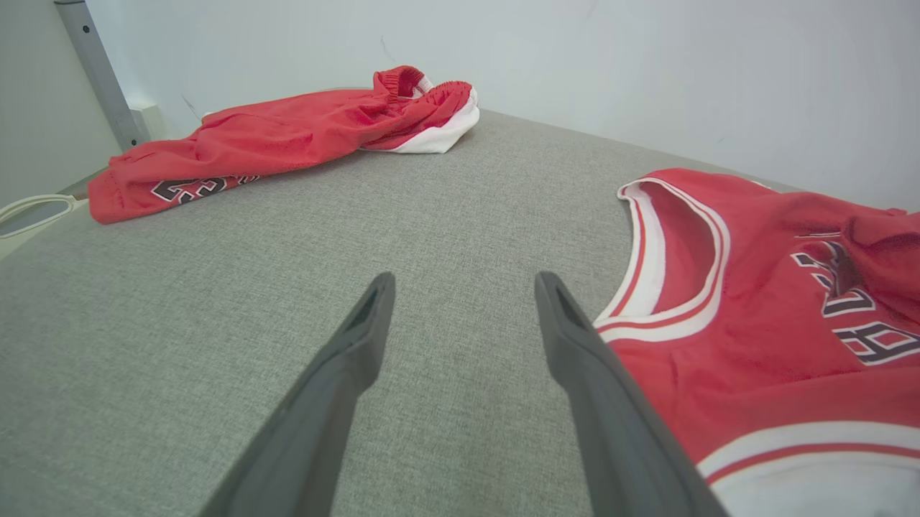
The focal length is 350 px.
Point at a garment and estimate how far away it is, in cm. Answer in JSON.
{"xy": [256, 141], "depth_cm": 25.2}
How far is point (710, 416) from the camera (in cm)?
14.9
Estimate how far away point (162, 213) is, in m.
0.226
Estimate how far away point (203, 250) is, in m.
0.206
